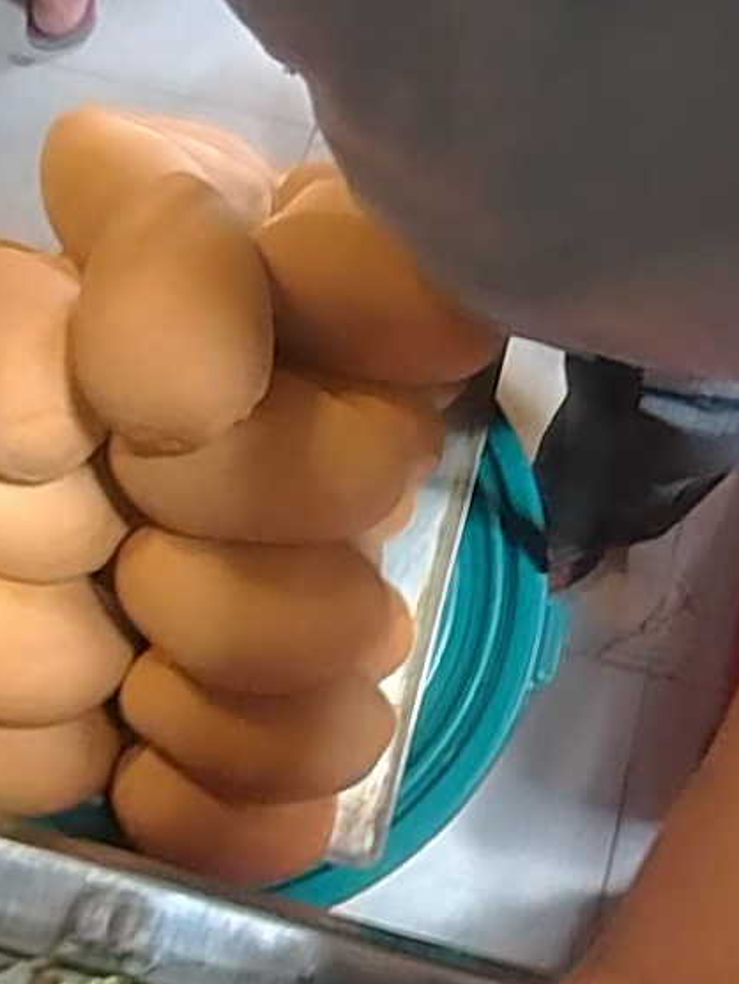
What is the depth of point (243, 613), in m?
0.493
